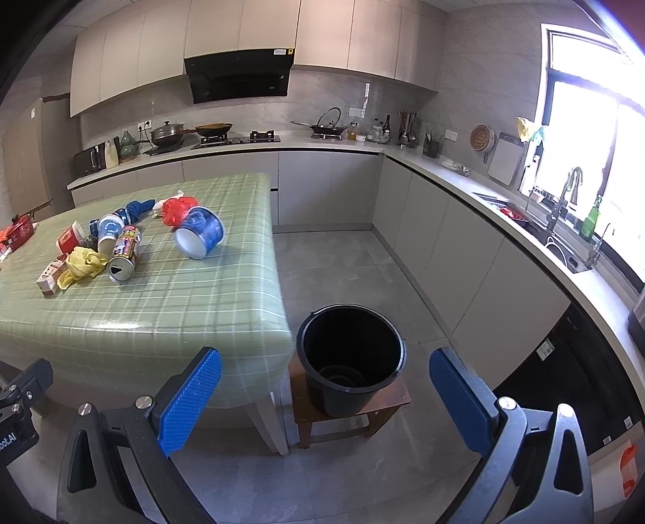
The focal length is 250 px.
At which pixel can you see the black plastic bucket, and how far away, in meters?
(351,355), 0.681 meters

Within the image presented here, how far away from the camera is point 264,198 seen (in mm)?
629

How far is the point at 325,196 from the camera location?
1988 millimetres

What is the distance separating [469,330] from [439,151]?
5.246 feet

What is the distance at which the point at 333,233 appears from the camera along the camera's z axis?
2.210 metres

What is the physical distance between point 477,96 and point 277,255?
2.042m

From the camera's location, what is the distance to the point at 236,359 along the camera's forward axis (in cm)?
27.6

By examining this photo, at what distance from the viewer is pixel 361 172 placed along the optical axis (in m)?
1.890

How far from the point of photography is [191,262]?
0.373 meters

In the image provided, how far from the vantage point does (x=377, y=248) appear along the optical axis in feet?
6.749

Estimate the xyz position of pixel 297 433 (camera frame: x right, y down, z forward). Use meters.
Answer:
(-0.111, 0.659, 0.897)

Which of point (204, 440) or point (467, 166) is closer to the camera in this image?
point (204, 440)

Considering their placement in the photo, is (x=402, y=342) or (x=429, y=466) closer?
(x=402, y=342)

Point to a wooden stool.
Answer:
(387, 401)

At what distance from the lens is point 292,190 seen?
1895 mm

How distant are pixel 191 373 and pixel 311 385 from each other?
0.531 m

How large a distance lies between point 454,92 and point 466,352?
2009 mm

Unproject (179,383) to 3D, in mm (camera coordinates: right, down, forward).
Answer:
(-56, 41, 77)
